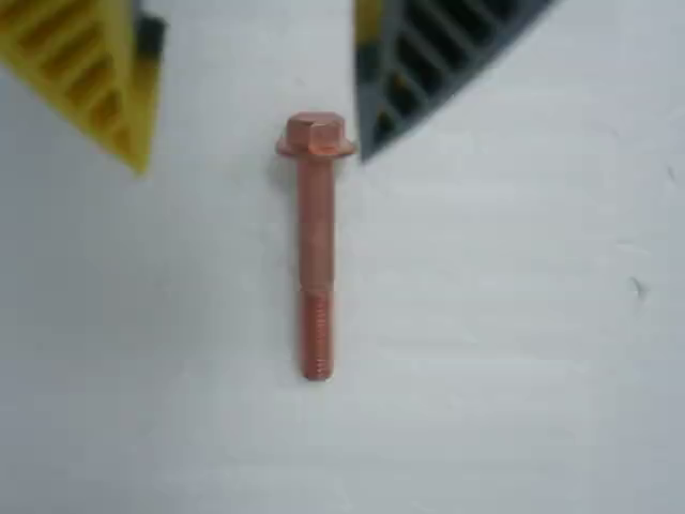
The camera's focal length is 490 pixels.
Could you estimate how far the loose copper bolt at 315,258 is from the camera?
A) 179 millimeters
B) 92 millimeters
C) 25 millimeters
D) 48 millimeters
A) 179 millimeters
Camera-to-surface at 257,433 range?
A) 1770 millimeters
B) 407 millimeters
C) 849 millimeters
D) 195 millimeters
D) 195 millimeters
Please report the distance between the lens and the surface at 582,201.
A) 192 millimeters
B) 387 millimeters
A) 192 millimeters
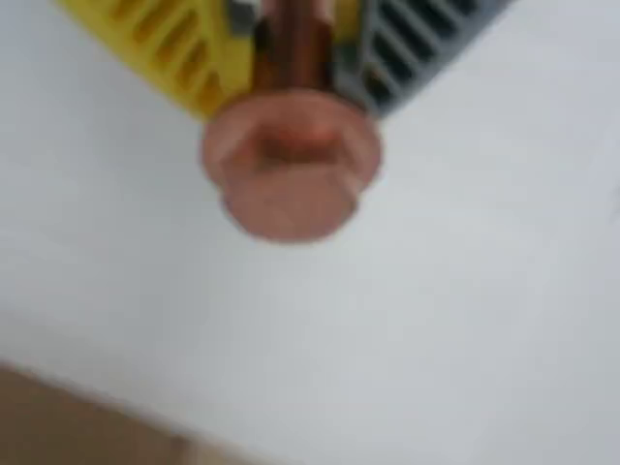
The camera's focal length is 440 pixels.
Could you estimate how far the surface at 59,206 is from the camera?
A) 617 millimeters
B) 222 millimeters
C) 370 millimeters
B) 222 millimeters
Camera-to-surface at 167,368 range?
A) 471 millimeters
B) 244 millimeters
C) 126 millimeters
B) 244 millimeters
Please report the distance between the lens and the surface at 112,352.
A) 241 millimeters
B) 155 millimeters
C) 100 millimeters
A) 241 millimeters
